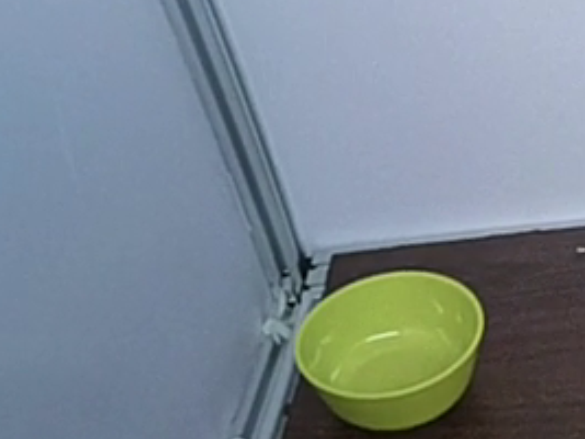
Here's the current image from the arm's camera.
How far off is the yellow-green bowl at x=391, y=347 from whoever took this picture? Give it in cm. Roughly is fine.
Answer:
47
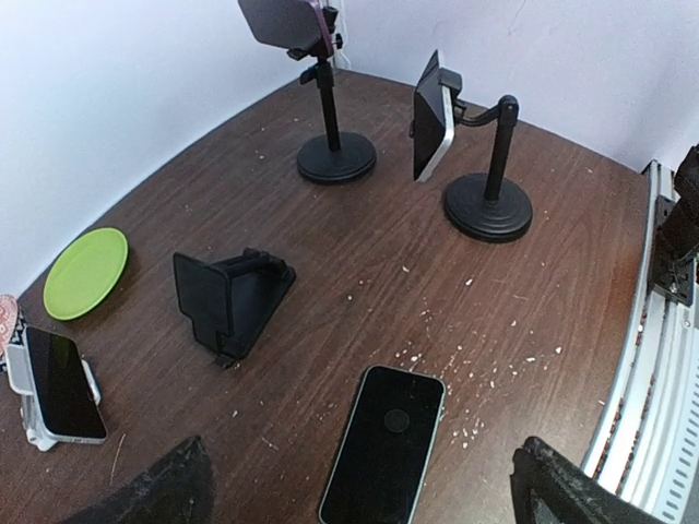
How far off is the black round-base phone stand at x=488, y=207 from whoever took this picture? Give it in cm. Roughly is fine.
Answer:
41
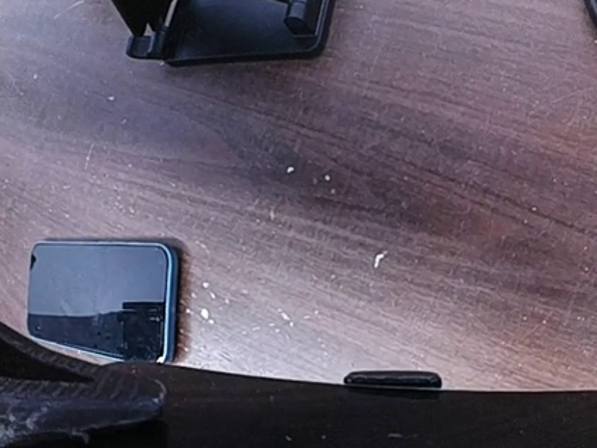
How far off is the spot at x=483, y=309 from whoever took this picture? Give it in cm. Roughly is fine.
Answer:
20
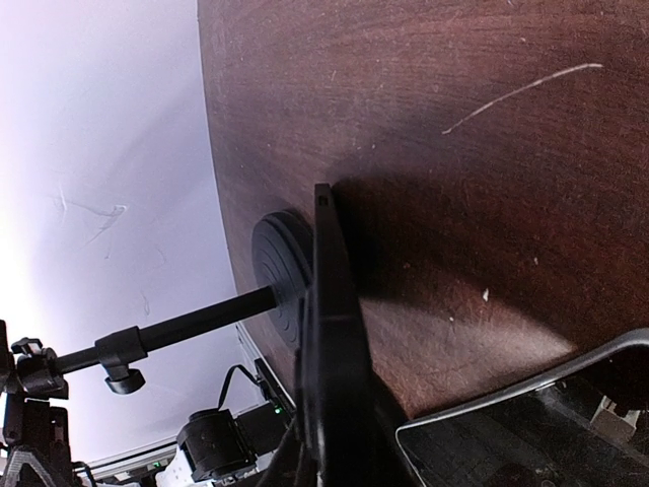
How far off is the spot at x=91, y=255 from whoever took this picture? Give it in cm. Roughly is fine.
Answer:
41
